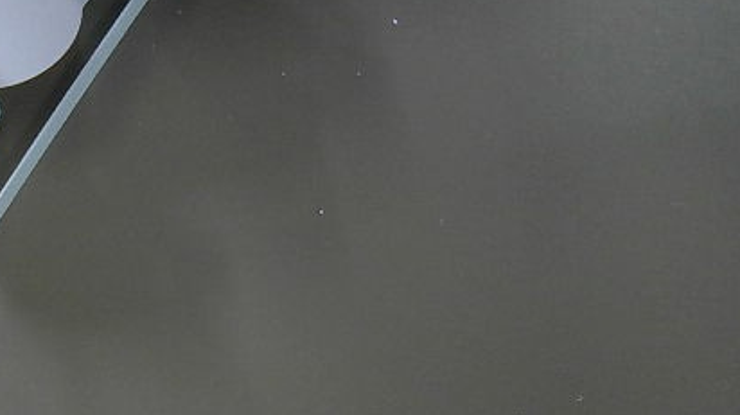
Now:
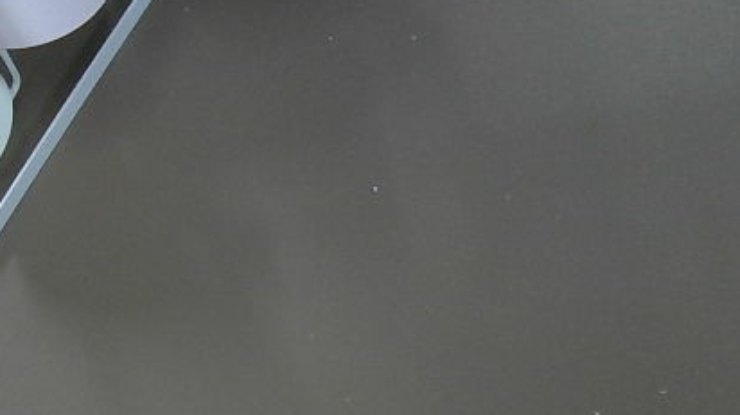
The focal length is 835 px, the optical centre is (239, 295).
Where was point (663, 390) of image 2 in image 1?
[579, 398]
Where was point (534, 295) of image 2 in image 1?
[463, 310]
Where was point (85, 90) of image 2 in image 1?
[59, 120]
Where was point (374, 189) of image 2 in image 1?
[320, 212]
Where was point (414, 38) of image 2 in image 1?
[359, 74]
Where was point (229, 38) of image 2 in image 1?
[191, 73]
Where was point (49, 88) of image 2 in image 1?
[26, 120]
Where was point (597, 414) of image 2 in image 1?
out of view
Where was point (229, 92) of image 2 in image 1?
[190, 122]
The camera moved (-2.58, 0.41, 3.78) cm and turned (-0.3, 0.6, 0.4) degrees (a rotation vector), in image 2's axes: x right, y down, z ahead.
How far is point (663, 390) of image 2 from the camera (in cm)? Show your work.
Match in image 1: (579, 398)
Lens distortion: small
With the camera's turn undone = (579, 398) rotated by (0.3, -0.6, -0.4) degrees = (569, 391)
Disparity in x = 569 - 663 = -94 px
Pixels from centre = 569 - 239 = 330 px
Depth = (focal length * move right - pixels from centre * move ahead) / disparity = (835 * (-2.58) - 330 * 3.78) / (-94) = (-2154.3 - 1247.4) / (-94) = -3401.7 / (-94) = 36.2 cm
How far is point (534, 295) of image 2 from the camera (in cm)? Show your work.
Match in image 1: (463, 310)
Lens distortion: small
With the camera's turn undone = (463, 310) rotated by (0.3, -0.6, -0.4) degrees = (454, 304)
Disparity in x = 454 - 534 = -80 px
Pixels from centre = 454 - 239 = 215 px
Depth = (focal length * move right - pixels from centre * move ahead) / disparity = (835 * (-2.58) - 215 * 3.78) / (-80) = (-2154.3 - 812.7) / (-80) = -2967 / (-80) = 37.1 cm
